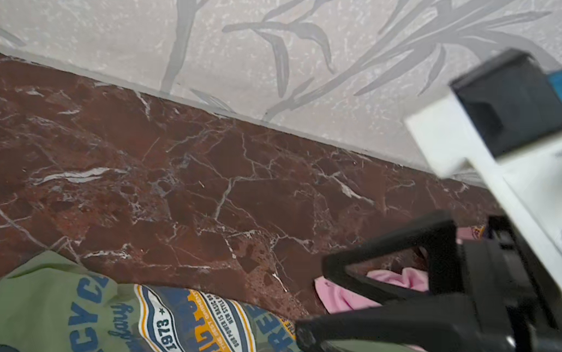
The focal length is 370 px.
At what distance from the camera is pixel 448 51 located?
2.297ft

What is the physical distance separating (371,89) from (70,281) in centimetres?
59.4

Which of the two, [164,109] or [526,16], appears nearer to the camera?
[164,109]

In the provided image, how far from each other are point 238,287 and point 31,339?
25.1 centimetres

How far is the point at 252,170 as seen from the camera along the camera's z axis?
2.012 ft

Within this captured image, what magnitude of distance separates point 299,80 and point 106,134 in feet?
1.16

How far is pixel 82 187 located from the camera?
43.3 centimetres

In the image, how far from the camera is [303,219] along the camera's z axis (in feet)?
1.99

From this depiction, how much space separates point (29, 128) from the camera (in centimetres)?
43.7

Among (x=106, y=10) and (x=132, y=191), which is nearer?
(x=132, y=191)

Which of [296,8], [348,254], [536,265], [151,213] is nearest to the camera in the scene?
[536,265]

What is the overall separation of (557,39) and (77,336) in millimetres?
820

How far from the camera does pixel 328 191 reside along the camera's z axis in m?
0.68

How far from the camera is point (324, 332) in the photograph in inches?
7.49

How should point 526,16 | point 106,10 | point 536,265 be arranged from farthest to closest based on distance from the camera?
point 526,16 > point 106,10 > point 536,265

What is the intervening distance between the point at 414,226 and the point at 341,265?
0.05 meters

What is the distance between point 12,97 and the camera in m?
0.45

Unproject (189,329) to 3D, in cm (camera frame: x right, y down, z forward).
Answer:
(-10.2, 15.9, 39.8)

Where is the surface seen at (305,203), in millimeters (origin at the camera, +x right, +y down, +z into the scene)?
(33, 41, 631)

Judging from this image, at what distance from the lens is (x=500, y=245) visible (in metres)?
0.20

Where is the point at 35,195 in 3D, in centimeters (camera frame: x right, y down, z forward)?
(-29.9, 2.4, 39.3)

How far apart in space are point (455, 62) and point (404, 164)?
0.700 ft

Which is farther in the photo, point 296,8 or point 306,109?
point 306,109
